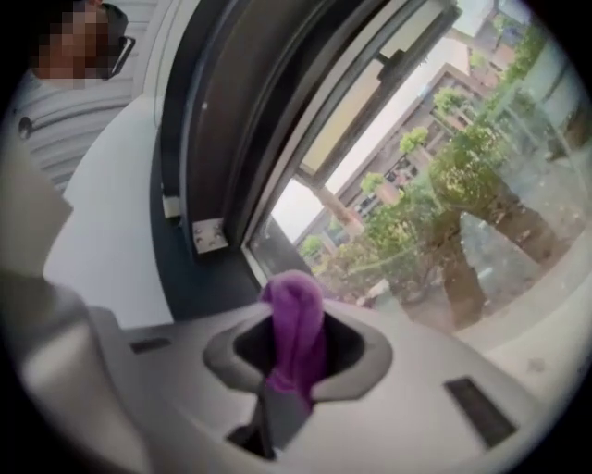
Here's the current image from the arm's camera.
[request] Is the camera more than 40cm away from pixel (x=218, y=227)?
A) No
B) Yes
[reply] A
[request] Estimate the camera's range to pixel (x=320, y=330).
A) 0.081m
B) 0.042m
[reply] A
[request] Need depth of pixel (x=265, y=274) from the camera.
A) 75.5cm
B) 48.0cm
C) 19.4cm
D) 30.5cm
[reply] C
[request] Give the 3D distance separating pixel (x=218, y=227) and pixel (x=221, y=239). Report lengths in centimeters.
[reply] 1.8cm
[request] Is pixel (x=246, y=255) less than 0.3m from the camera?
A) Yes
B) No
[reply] A
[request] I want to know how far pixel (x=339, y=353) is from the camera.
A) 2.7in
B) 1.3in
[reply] A
